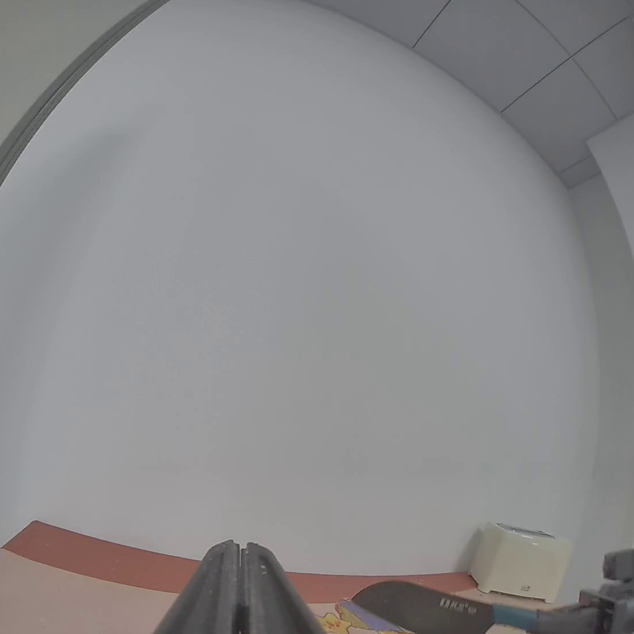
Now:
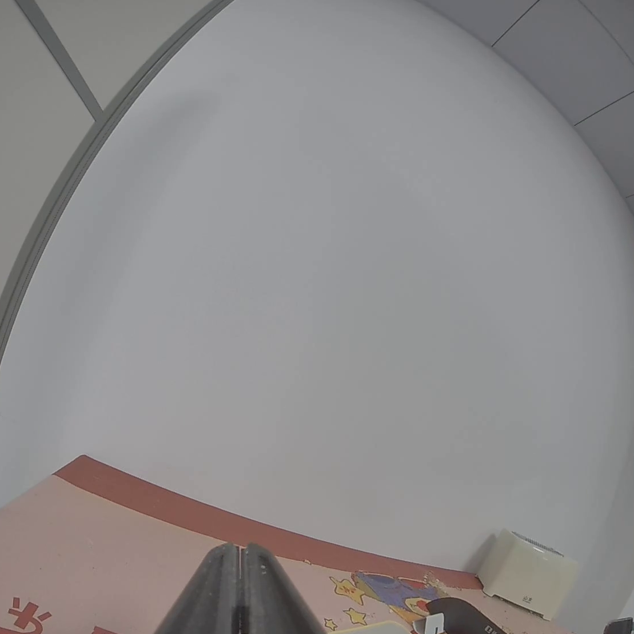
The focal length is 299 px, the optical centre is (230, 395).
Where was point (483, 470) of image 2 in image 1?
[456, 469]
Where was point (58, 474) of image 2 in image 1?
[7, 547]
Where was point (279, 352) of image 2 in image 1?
[224, 386]
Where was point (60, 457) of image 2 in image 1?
[8, 527]
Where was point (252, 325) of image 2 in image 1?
[191, 361]
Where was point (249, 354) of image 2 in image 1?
[192, 392]
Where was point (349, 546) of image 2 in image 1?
[330, 573]
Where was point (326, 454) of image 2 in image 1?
[289, 484]
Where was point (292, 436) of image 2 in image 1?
[250, 471]
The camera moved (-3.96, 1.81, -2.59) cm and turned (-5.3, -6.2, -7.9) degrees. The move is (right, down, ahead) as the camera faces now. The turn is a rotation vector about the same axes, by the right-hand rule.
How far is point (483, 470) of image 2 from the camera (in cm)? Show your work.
Same point in image 1: (456, 469)
Lens distortion: too large to triangulate
Depth ≈ 59.9 cm
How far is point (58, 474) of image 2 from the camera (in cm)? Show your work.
Same point in image 1: (7, 547)
Lens distortion: too large to triangulate
Depth ≈ 43.0 cm
